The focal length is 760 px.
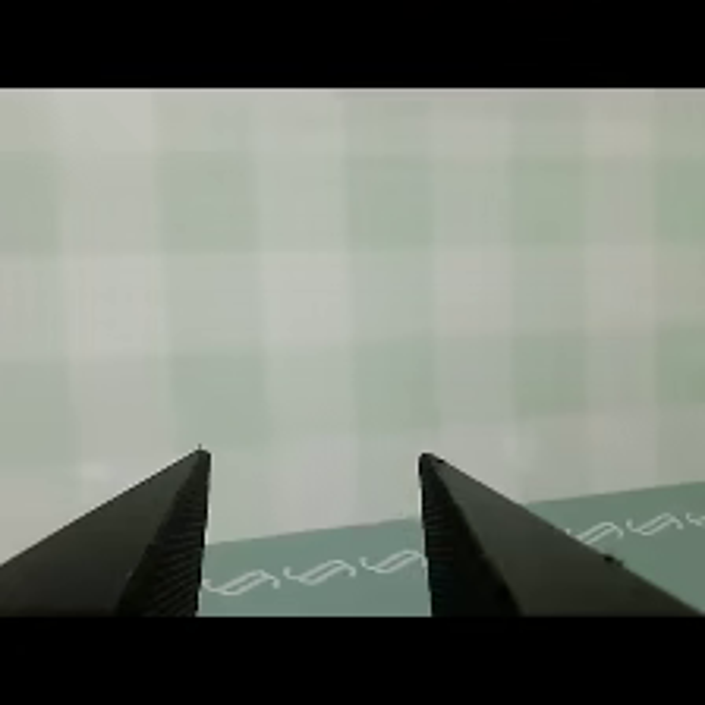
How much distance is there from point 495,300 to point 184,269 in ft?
0.46

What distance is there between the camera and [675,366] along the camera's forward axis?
37.3 centimetres

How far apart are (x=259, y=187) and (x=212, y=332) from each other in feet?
0.20

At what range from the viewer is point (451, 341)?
33.9cm

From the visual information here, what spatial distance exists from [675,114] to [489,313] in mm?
135

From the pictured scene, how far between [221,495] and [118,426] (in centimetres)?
5.1

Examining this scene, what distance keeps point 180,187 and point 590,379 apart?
0.682 feet

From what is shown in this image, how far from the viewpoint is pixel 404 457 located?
1.105ft

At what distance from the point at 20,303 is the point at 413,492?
0.599ft

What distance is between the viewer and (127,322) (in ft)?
0.98

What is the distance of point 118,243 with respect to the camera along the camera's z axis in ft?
0.97

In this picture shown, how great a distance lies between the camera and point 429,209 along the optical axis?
1.089 feet

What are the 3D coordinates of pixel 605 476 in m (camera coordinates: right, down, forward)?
(0.134, 0.054, 0.366)

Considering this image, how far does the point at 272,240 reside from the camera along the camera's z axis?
31.4 centimetres

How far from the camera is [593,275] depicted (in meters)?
0.36

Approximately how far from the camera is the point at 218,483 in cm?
31.4

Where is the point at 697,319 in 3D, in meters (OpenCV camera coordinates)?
(0.183, -0.023, 0.375)

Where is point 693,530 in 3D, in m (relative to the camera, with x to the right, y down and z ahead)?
(0.185, 0.084, 0.382)
